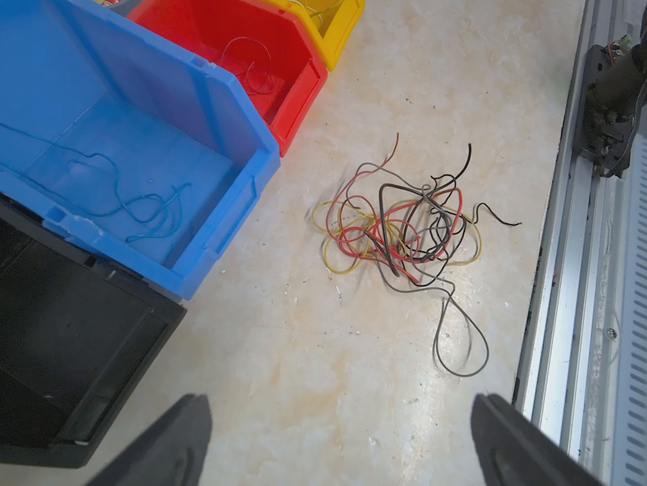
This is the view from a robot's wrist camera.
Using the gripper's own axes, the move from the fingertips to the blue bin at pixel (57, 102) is 27.1 cm to the left, 5.8 cm up and 25.9 cm forward.
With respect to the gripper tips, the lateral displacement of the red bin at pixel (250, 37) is 9.1 cm to the left.
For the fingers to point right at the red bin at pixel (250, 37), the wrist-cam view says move up.
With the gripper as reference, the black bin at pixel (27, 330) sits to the left.
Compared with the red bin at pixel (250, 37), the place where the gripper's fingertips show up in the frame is lower.
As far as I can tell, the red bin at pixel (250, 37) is 33.9 cm from the camera.
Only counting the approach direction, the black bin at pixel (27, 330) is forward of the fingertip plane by 13.2 cm.
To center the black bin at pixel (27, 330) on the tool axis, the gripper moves 25.9 cm to the left and 9.8 cm down.
